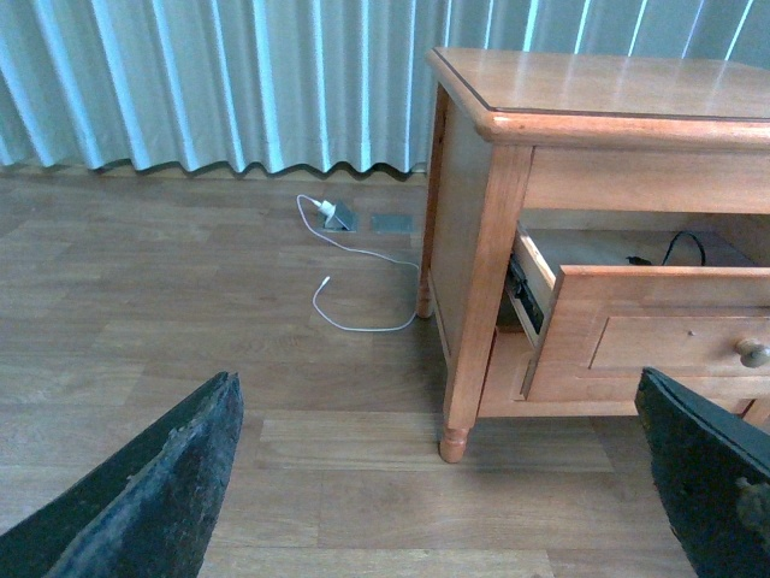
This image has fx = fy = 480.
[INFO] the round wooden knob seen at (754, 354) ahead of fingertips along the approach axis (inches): 10
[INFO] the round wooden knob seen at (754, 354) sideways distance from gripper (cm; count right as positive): +32
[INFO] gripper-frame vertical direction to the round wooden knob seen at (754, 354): down
